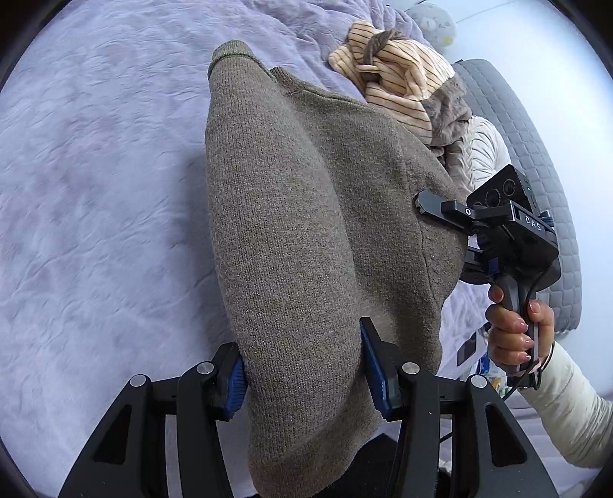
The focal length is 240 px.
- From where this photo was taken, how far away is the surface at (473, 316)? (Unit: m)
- Somewhere near 0.489 meters.
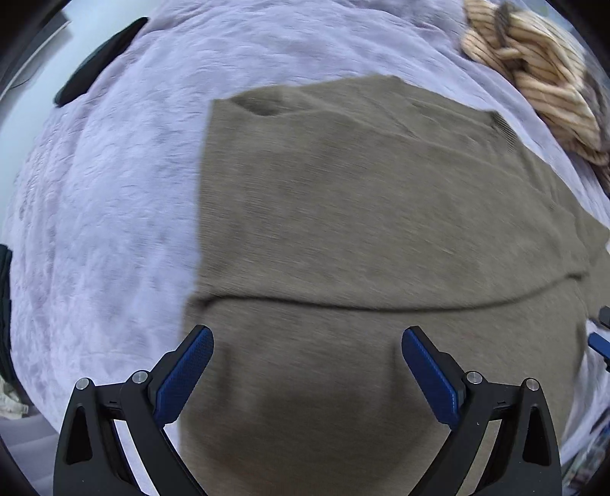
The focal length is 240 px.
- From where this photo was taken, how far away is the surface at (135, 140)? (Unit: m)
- Somewhere near 0.149 meters.
